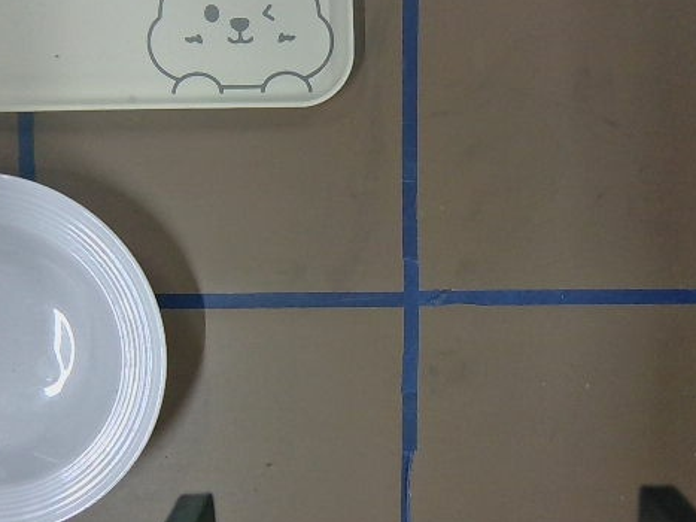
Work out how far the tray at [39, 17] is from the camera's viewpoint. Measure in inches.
About 17.3 inches
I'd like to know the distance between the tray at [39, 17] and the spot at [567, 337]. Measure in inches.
About 15.7 inches
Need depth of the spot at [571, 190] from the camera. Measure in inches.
About 17.9 inches
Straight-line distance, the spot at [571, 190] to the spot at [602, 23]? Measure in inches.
About 4.3 inches
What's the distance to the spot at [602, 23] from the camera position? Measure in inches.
About 17.4 inches
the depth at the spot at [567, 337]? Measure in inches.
About 18.3 inches
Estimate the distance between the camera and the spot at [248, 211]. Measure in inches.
About 17.9 inches
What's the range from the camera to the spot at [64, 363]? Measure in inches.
About 18.0 inches
